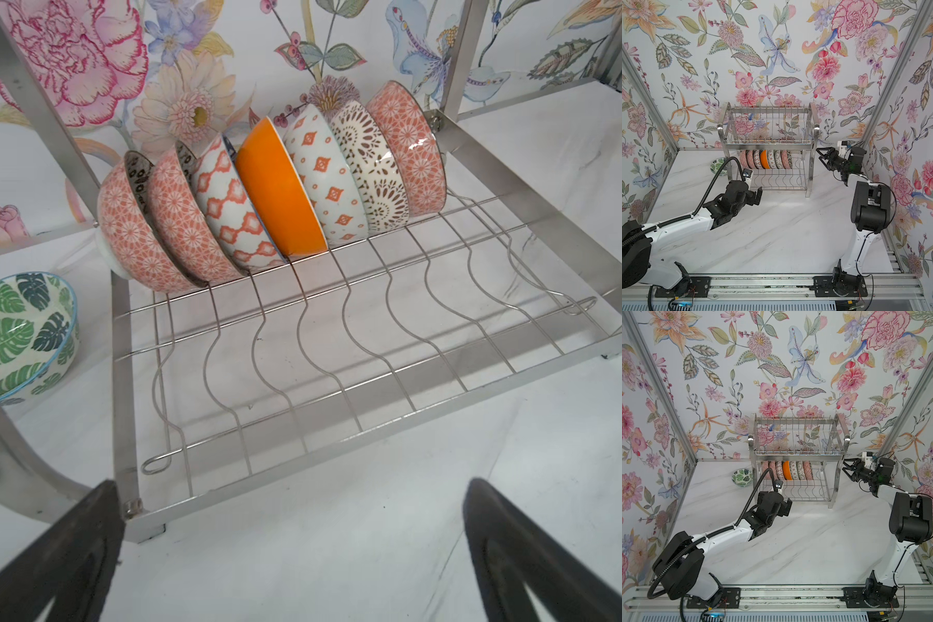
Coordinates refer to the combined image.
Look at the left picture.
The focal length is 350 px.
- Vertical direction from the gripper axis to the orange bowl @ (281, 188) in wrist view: up
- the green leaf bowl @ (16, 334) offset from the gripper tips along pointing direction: 9 in
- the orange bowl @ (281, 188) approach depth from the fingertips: 8 in
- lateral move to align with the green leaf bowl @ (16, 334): 10 in to the left
